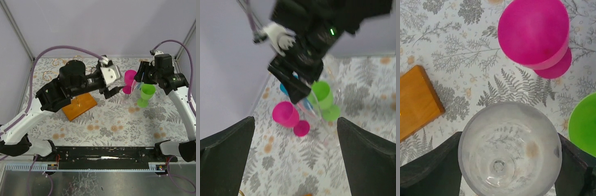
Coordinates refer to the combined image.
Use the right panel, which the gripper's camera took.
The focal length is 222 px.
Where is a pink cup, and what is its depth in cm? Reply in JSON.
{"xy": [534, 28], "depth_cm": 31.6}
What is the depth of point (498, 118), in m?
0.121
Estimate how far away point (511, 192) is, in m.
0.114
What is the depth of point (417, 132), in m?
0.501
